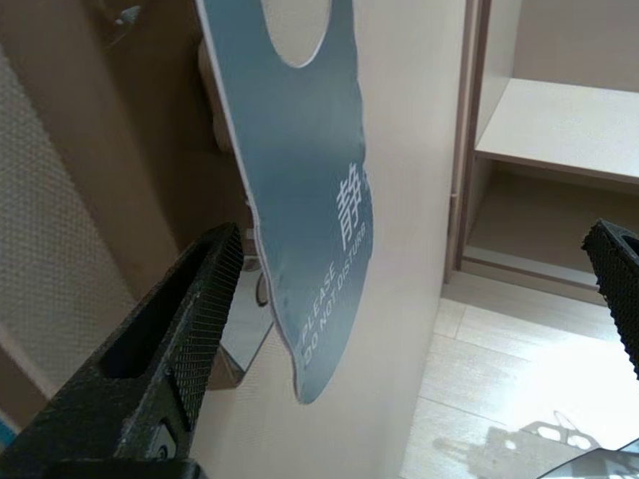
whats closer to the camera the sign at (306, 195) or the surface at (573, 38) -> The sign at (306, 195).
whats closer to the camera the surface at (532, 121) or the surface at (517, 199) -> The surface at (532, 121).
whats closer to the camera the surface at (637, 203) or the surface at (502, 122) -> The surface at (502, 122).
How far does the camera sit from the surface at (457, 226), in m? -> 1.27 meters.
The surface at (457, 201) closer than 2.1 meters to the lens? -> Yes.
